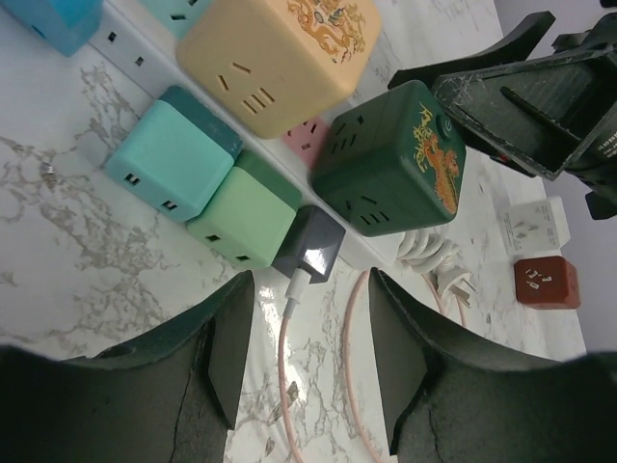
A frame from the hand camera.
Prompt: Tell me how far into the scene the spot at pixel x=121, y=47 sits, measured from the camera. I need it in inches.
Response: 6.3 in

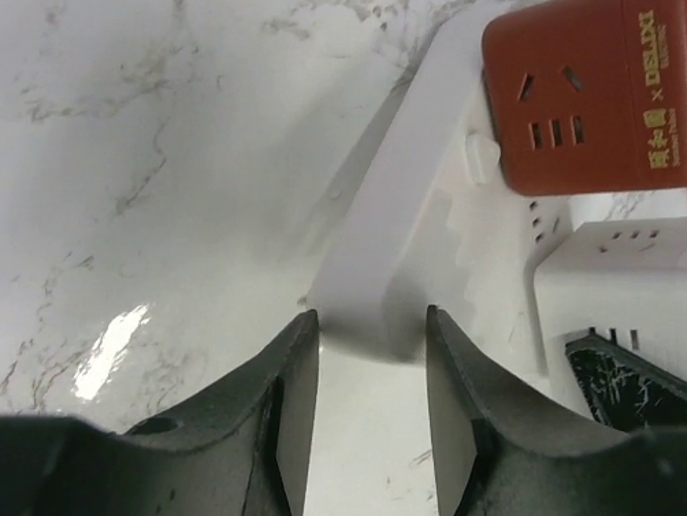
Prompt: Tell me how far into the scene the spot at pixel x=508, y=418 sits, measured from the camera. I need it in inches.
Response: 3.0 in

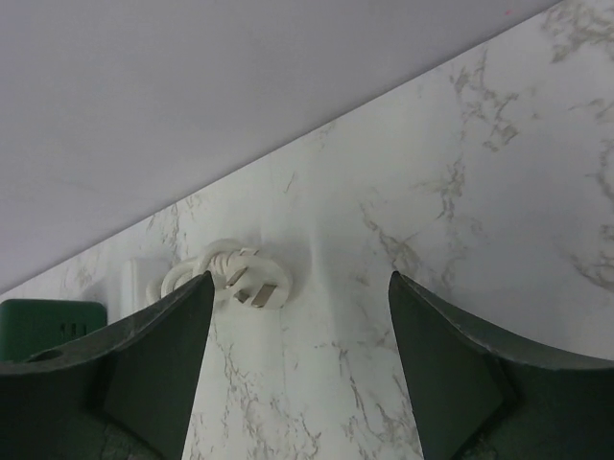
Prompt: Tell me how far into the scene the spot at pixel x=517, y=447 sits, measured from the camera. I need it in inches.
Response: 2.6 in

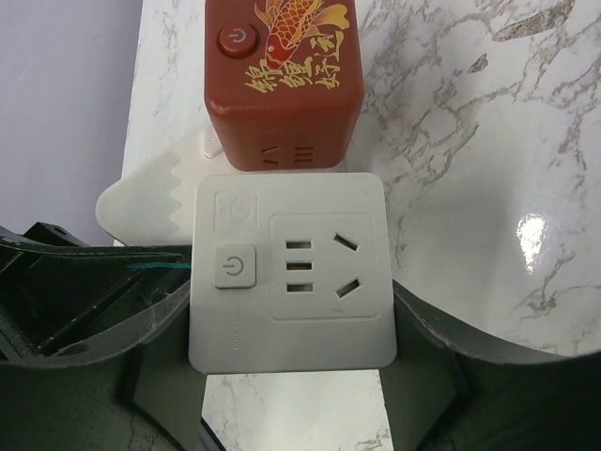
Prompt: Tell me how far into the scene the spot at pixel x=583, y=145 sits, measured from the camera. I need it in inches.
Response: 4.9 in

